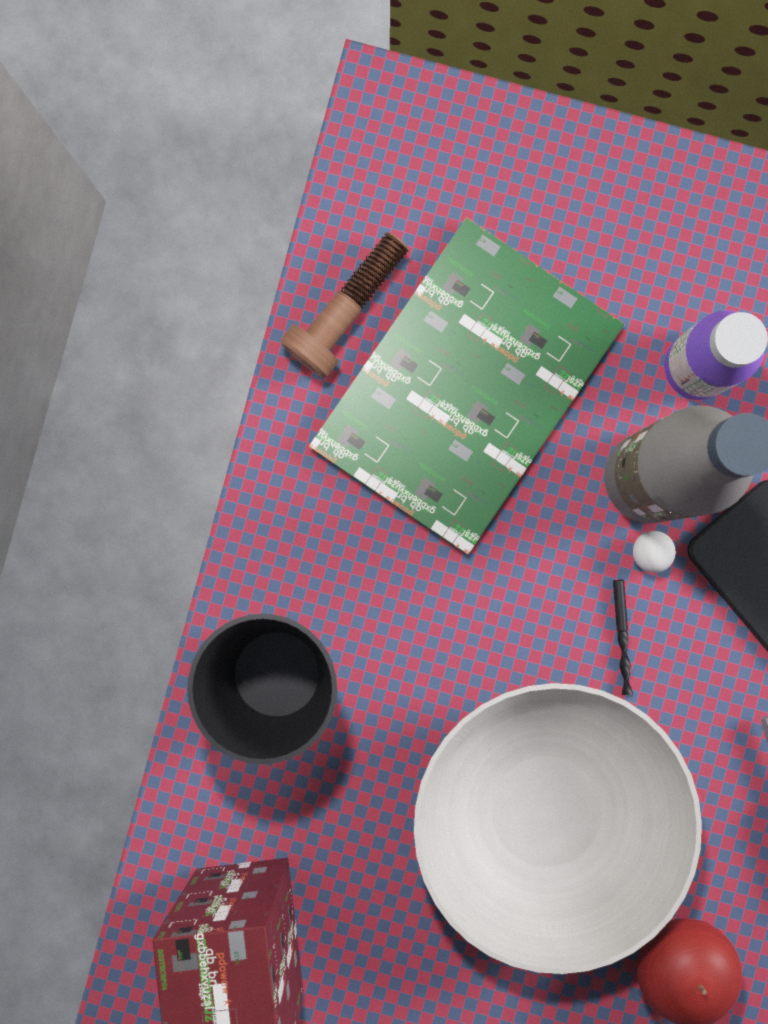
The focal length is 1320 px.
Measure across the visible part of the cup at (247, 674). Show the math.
Real span ≈ 8.5 cm
Opposite edges: (209, 636), (314, 741)
Apparent span = √((314 − 209)² + (741 − 636)²) = 148 px
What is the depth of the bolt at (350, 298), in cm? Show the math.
Real span ≈ 10.1 cm
Opposite edges: (301, 361), (398, 239)
Apparent span = √((398 − 301)² + (361 − 239)²) = 156 px
Distance from the camera = focal length × real span / apparent span = 1320 × 10.1 / 156 = 85.5 cm
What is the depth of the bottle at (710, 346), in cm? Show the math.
Real span ≈ 4.3 cm
Opposite edges: (694, 325), (738, 383)
Apparent span = √((738 − 694)² + (383 − 325)²) = 73 px
Distance from the camera = focal length × real span / apparent span = 1320 × 4.3 / 73 = 77.8 cm
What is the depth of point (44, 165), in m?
1.350
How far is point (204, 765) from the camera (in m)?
0.854
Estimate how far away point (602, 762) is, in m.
0.847
